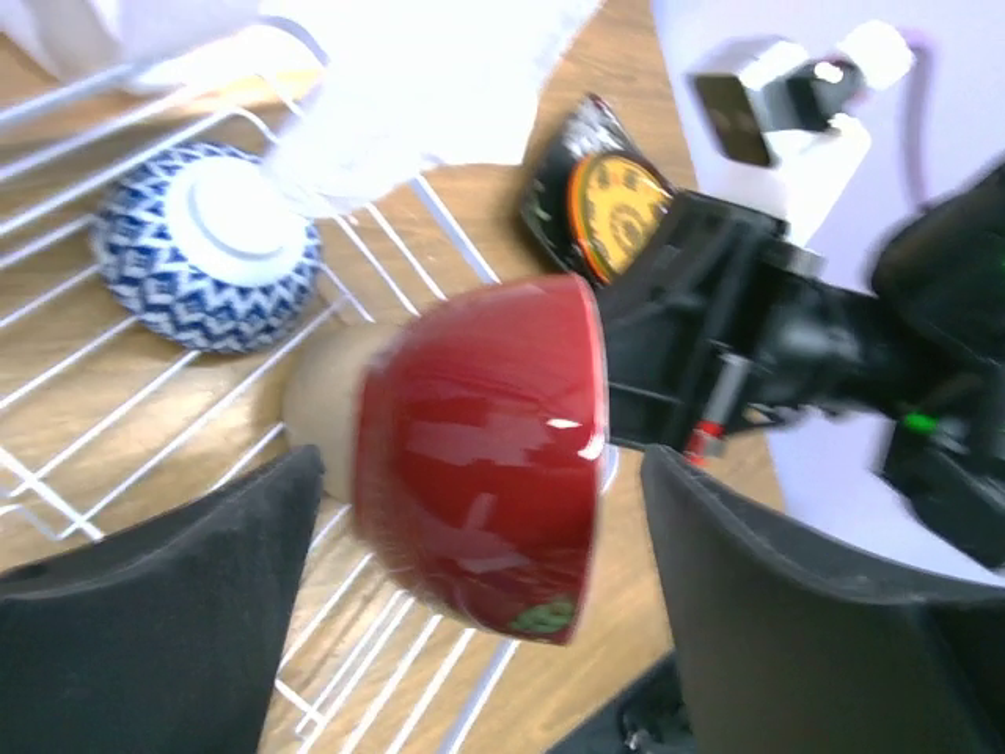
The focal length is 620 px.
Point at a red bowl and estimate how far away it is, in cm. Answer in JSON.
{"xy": [482, 439], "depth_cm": 14.2}
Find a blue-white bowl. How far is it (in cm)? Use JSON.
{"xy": [200, 247], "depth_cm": 29.2}
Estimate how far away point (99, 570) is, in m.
0.08
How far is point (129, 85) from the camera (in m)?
0.25
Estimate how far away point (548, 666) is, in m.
0.47
